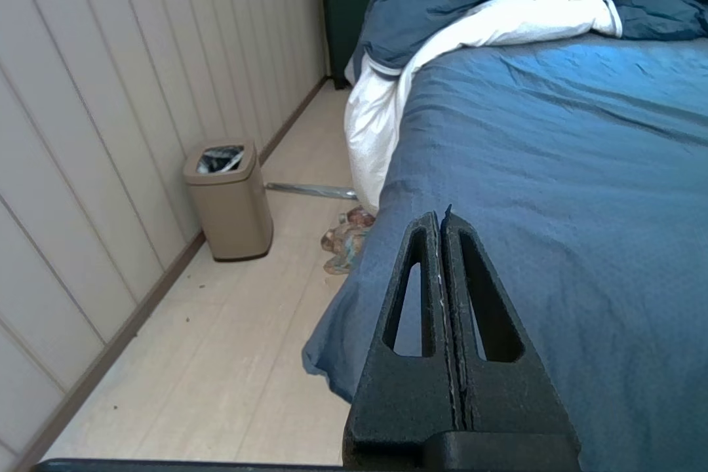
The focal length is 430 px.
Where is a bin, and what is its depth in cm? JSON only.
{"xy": [227, 191], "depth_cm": 95.1}
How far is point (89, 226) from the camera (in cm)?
77.7
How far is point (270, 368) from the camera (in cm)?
82.1
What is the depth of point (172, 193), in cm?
98.6
